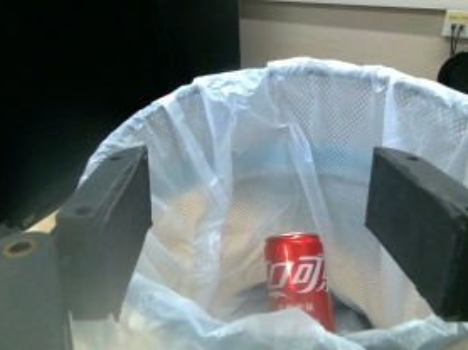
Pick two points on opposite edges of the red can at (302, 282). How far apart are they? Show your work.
True size ≈ 5.3 cm
Edge pixels: (269, 288), (326, 279)
Size in the image = √((326 - 269)² + (288 - 279)²) = 58 px
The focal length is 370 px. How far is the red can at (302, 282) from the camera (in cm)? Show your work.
Distance from the camera = focal length · true size / size in the image = 370 · 5.3 / 58 = 33.8 cm
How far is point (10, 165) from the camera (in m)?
1.05
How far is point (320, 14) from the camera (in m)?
1.52
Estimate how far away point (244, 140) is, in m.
0.31
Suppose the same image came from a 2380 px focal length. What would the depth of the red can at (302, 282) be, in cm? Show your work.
Distance from the camera = focal length · true size / size in the image = 2380 · 5.3 / 58 = 217.5 cm
